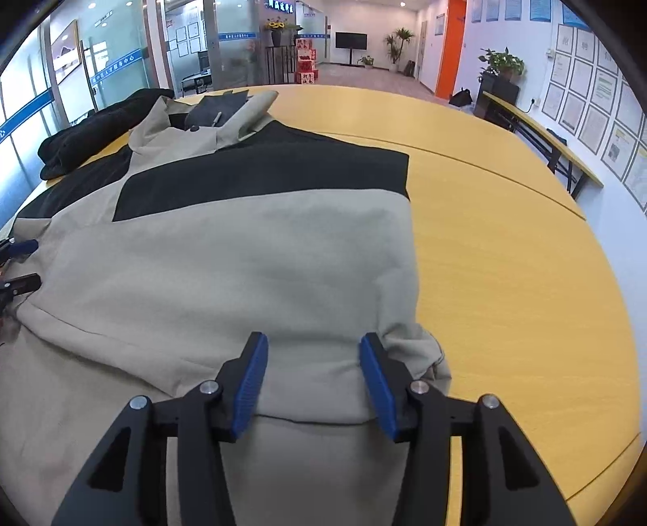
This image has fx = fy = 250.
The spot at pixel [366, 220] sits 146 mm from the camera.
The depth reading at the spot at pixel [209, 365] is 107 mm.
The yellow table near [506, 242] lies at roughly 170 mm from the camera.
